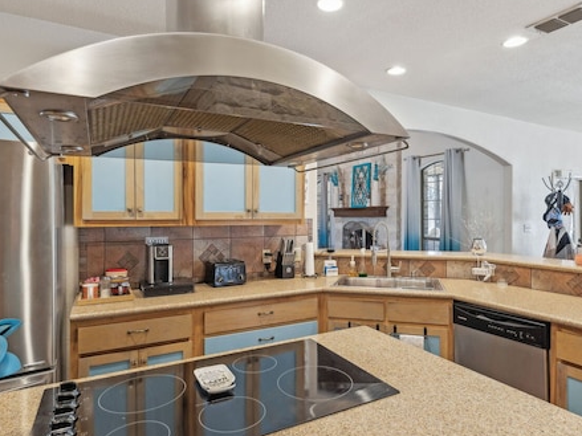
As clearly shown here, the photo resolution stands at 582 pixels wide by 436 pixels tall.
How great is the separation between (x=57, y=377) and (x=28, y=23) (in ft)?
6.94

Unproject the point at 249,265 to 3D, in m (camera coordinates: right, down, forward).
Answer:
(-0.32, 0.39, 3.23)

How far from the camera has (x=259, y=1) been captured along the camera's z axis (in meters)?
1.05

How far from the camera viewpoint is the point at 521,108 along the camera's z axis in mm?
4270

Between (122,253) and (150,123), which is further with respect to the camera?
(122,253)

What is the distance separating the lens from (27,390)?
51.3 inches

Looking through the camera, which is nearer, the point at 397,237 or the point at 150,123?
the point at 150,123

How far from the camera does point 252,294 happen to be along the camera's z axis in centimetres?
257

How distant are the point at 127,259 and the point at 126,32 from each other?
154cm

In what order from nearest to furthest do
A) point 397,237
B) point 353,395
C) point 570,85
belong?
point 353,395
point 570,85
point 397,237

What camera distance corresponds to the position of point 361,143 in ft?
4.01

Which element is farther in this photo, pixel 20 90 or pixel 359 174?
pixel 359 174

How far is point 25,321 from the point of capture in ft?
6.40

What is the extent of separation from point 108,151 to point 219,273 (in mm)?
1608

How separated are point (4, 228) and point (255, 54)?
170cm

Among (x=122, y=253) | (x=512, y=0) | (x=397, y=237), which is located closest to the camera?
(x=512, y=0)

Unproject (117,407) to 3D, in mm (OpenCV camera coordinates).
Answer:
(-485, 533, 1151)

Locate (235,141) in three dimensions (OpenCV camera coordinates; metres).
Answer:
(-0.20, -0.28, 1.46)

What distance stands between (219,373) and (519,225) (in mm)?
4784

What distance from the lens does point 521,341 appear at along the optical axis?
2.11 m

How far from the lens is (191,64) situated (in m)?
0.75

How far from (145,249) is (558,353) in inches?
103

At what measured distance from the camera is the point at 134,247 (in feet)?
9.33
